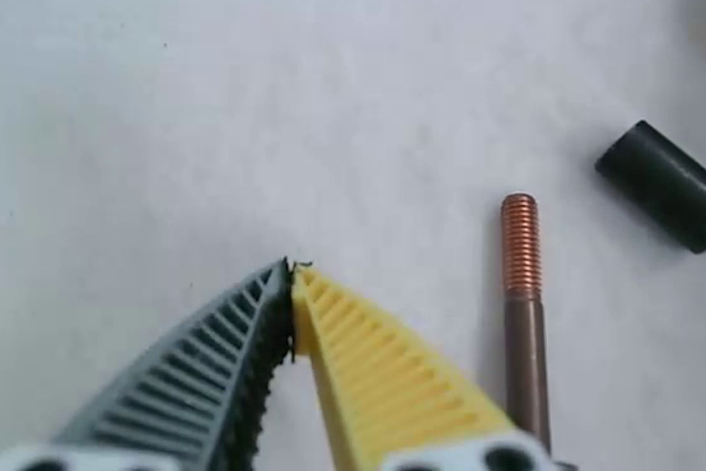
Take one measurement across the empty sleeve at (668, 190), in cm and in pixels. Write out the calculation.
True size ≈ 2.1 cm
Edge pixels: (646, 216), (695, 160)
Size in the image = √((695 − 646)² + (216 − 160)²) = 74 px
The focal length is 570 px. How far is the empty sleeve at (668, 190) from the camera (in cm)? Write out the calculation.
Distance from the camera = focal length × true size / size in the image = 570 × 2.1 / 74 = 16.2 cm
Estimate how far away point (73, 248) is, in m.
0.206
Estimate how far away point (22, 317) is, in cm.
19.9
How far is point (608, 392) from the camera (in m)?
0.156
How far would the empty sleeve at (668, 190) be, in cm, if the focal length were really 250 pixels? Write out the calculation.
Distance from the camera = focal length × true size / size in the image = 250 × 2.1 / 74 = 7.1 cm
